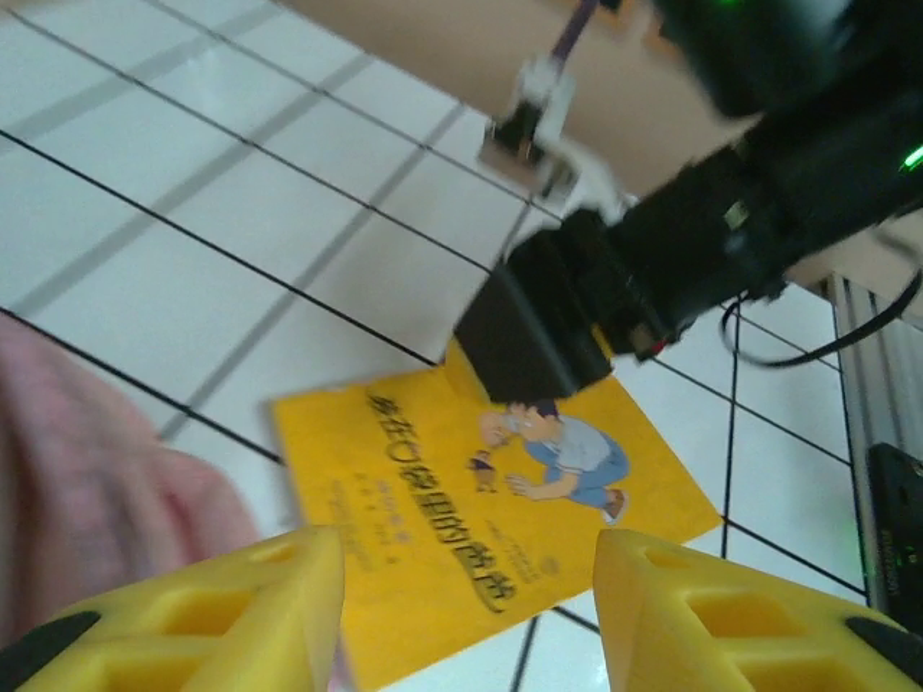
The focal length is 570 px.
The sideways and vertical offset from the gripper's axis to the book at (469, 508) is 0.3 cm right and 12.7 cm down.
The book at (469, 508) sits 19.9 cm from the gripper's fingertips.
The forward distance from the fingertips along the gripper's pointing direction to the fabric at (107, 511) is 7.5 cm.
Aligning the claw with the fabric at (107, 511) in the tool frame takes 11.8 cm left and 5.9 cm down.
